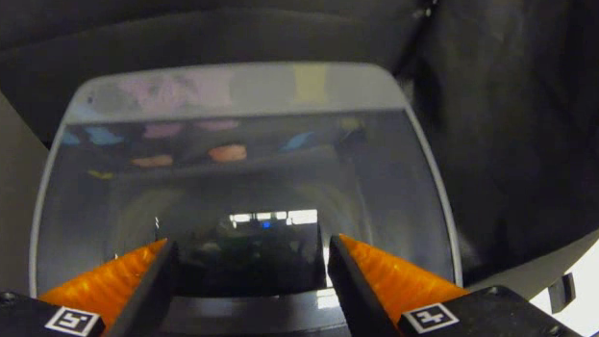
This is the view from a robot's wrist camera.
Question: How far is pixel 56,31 from me, looking through this camera?
Answer: 48.0 centimetres

Question: Please report the distance between the lens and pixel 117,38.
Answer: 55.6 centimetres

Question: Estimate the distance that separates pixel 56,31 and pixel 94,287.
Answer: 73.7 centimetres

Question: How far is pixel 112,269 located from pixel 506,227?
Answer: 98.8 centimetres

Question: What's the camera depth reading for pixel 112,269?
Answer: 11.3 centimetres

Question: I'm wondering how far pixel 394,33 is from pixel 403,322.
Answer: 88.9 centimetres

Question: Tell me which of pixel 394,33 and pixel 94,287 is more distant from the lens.
Answer: pixel 394,33

